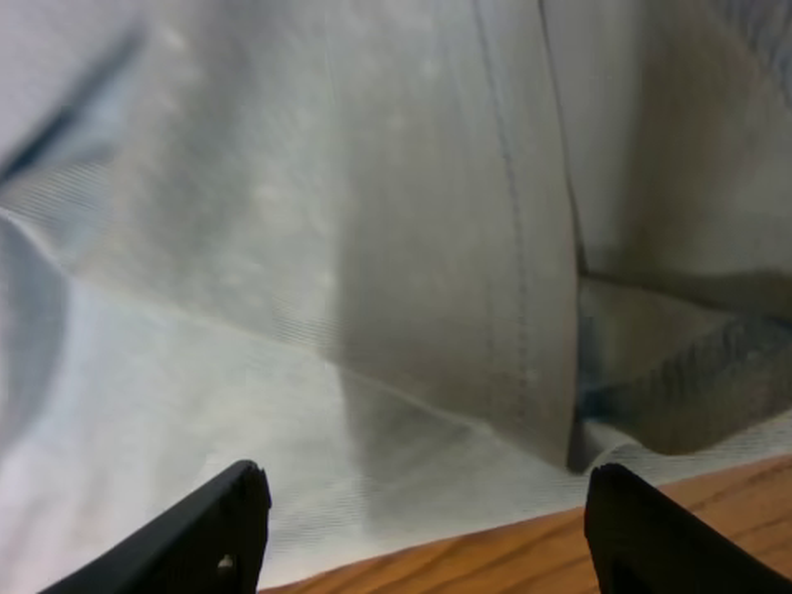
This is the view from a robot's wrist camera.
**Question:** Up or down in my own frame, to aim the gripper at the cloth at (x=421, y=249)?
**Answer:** up

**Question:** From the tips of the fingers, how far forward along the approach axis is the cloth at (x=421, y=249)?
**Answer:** 1.0 inches

